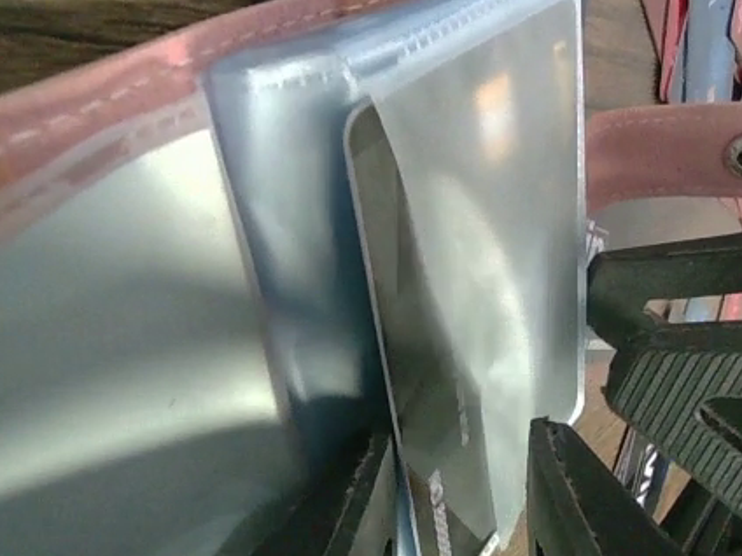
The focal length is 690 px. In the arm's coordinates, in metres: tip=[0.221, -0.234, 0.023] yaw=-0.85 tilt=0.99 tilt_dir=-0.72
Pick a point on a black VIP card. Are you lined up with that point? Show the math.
Black VIP card: pixel (434, 403)
Where the gripper would land, going straight down: (453, 461)
Offset right in the image ≈ -0.004 m
Offset up in the image ≈ 0.012 m
Image right, in the arm's axes = (cos(yaw), sin(yaw)) = (cos(-0.85), sin(-0.85)) = (0.660, -0.751)
Image up, in the arm's axes = (-sin(yaw), cos(yaw)) = (0.751, 0.660)
Move = offset right × image right + offset up × image up = -0.004 × (0.660, -0.751) + 0.012 × (0.751, 0.660) = (0.006, 0.011) m
Goal = tip + move = (0.221, -0.234) + (0.006, 0.011) = (0.227, -0.223) m
Length of the move = √(0.006² + 0.011²) = 0.013 m
Lined up (within 0.02 m)? 0.013 < 0.02, so yes
